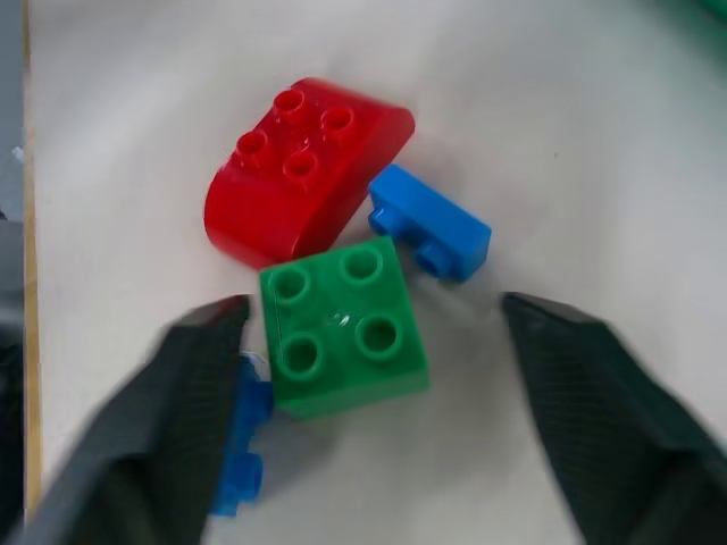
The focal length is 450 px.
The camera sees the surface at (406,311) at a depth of 9 centimeters.
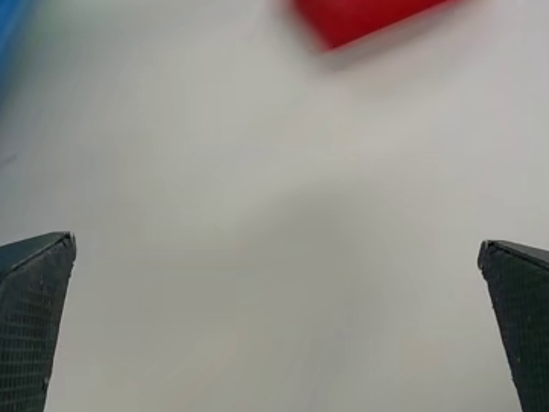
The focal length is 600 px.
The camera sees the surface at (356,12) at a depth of 18 centimeters.
